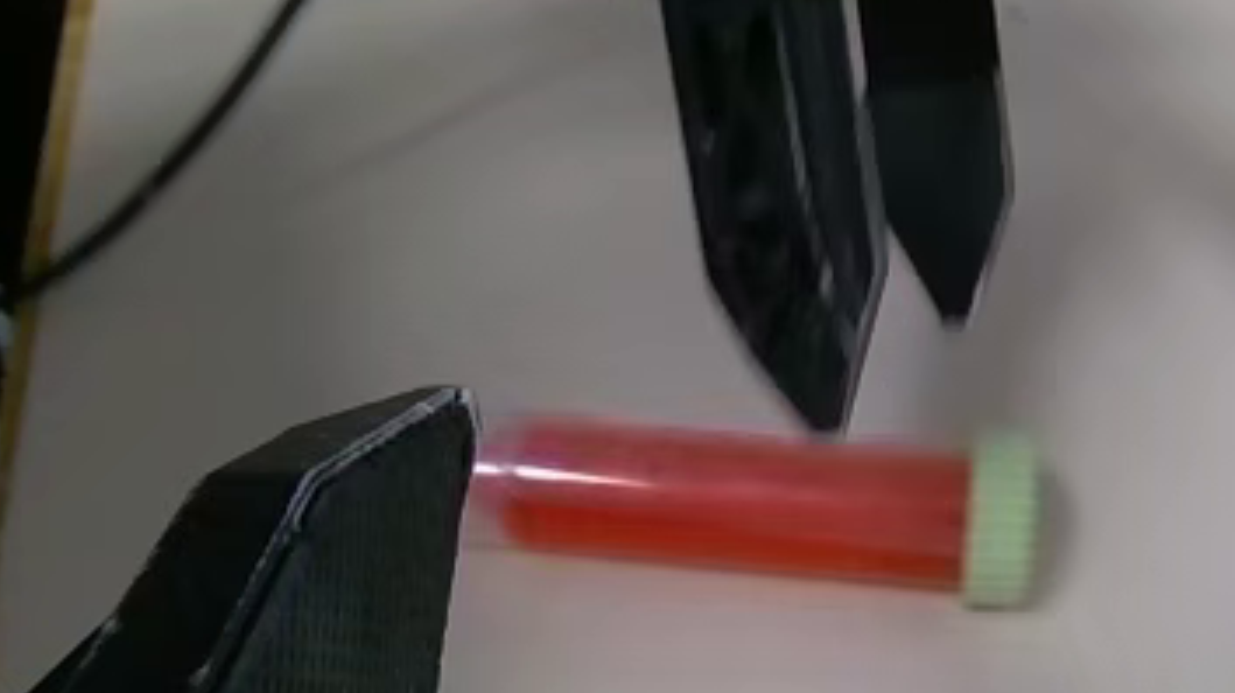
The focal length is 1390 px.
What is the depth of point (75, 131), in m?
0.383
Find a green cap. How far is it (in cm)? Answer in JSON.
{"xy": [1009, 481], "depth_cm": 25.5}
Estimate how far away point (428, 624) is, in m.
0.088
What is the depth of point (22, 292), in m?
0.333
